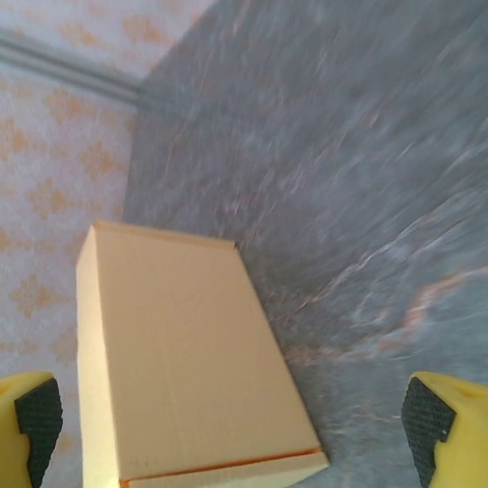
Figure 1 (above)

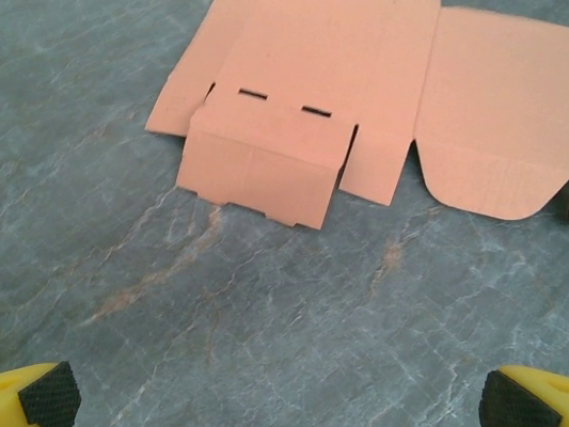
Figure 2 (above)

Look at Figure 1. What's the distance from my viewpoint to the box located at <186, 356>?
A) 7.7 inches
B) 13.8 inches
A)
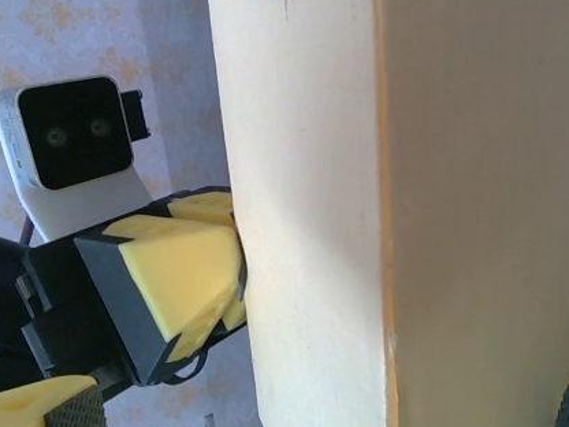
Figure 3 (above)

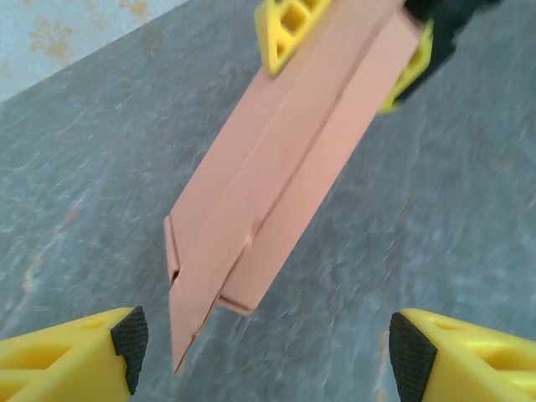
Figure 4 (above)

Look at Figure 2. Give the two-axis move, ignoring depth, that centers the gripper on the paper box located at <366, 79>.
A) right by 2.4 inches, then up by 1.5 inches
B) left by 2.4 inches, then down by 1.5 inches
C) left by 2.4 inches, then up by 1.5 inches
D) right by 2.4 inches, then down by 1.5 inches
A)
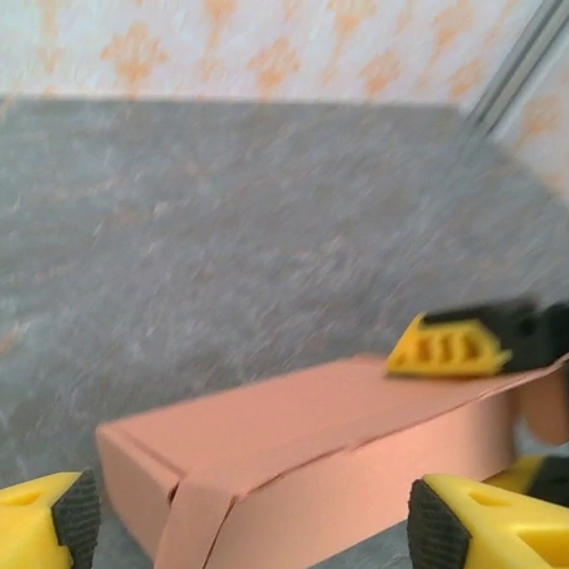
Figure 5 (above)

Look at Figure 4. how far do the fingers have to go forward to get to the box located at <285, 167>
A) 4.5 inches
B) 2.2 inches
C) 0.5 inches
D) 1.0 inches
B)
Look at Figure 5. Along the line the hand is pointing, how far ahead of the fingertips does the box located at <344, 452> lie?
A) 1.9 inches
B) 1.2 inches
A)
